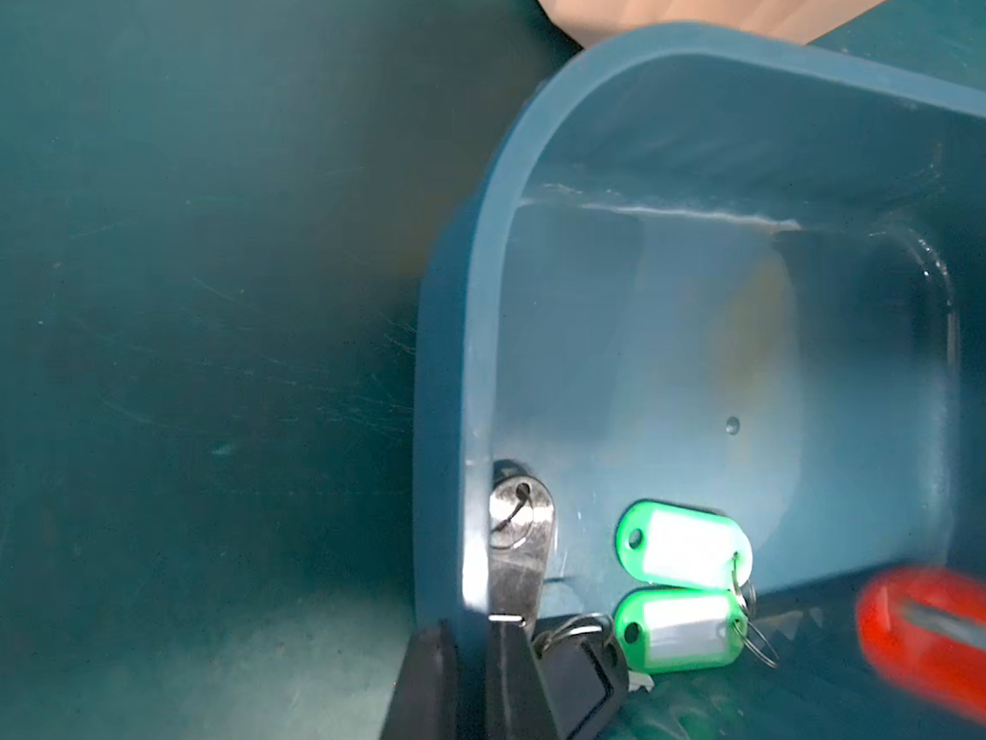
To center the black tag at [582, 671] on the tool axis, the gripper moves 3.1cm right and 7.1cm down.
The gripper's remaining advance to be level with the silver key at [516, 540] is 4.8cm.
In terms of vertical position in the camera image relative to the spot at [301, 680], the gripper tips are further up.
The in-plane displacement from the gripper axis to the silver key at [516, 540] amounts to 1.2cm right and 3.7cm down.
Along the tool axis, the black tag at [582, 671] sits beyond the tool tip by 3.6cm.
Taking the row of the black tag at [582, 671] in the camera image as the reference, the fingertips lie above it.
